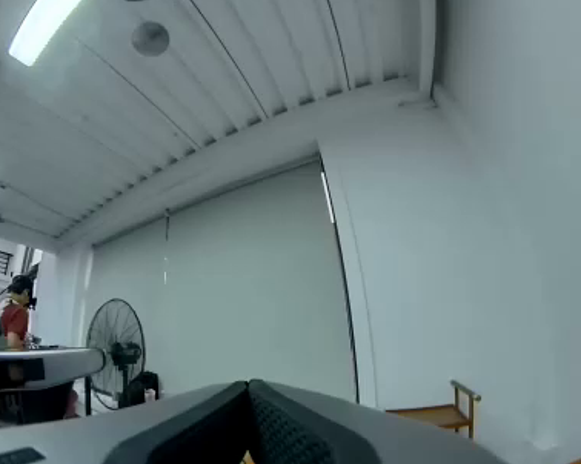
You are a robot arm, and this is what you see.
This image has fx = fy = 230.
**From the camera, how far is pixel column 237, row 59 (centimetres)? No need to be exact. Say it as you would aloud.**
One hundred forty-eight centimetres

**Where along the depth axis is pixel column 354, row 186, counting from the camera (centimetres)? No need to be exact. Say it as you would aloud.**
One hundred sixty-two centimetres

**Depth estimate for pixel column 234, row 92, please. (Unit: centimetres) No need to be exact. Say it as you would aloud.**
One hundred seventy-five centimetres

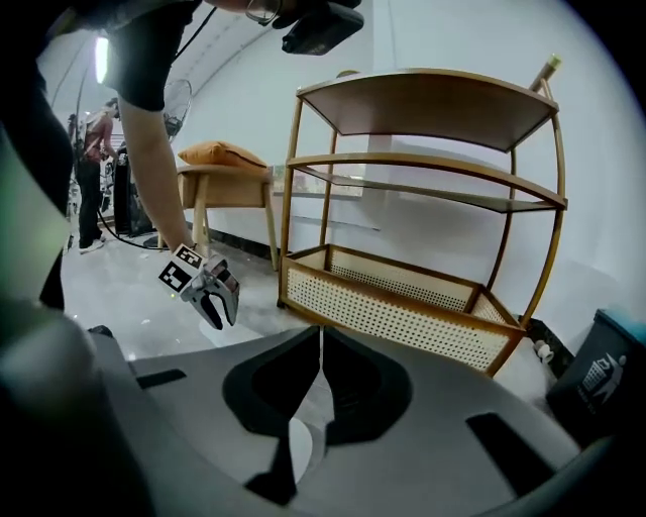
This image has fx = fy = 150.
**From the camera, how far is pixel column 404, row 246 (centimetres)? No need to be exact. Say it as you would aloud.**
Fifty-five centimetres

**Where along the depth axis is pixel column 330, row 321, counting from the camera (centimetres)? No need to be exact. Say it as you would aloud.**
Thirty-nine centimetres

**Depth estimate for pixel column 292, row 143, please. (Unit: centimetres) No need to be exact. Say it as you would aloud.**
Thirty-eight centimetres

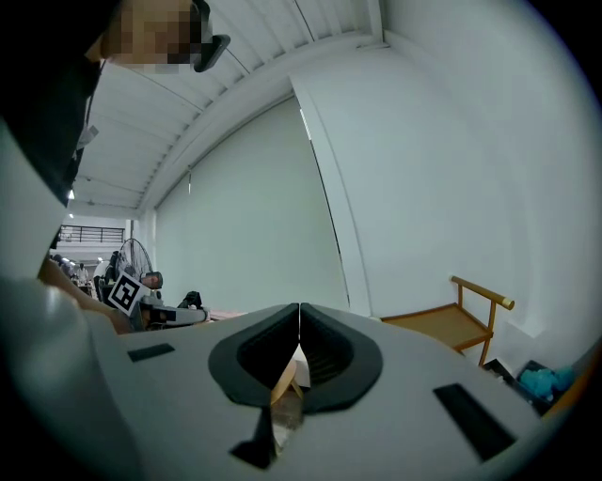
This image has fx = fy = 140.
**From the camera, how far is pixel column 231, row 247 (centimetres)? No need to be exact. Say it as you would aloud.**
One hundred twenty-three centimetres

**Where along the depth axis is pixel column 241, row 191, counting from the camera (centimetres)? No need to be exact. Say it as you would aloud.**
One hundred twenty centimetres

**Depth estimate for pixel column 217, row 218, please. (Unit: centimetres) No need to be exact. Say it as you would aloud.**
One hundred thirty-two centimetres

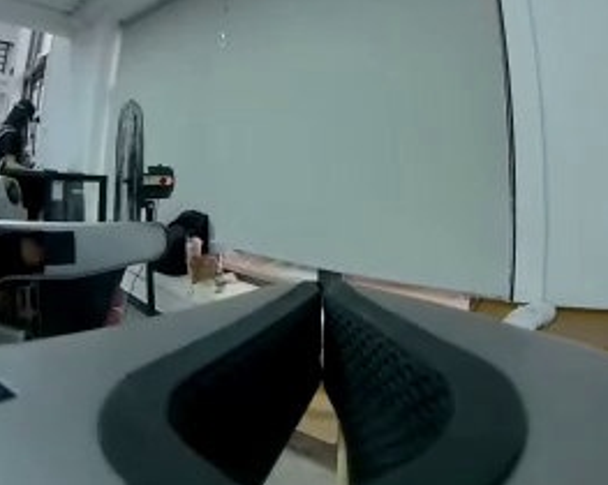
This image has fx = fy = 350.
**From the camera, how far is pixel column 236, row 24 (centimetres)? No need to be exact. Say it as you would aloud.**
One hundred ninety-two centimetres

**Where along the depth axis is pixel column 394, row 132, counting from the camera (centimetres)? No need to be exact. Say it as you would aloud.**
One hundred forty-five centimetres

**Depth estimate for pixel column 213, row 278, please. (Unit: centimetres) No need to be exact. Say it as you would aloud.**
Two hundred twenty centimetres

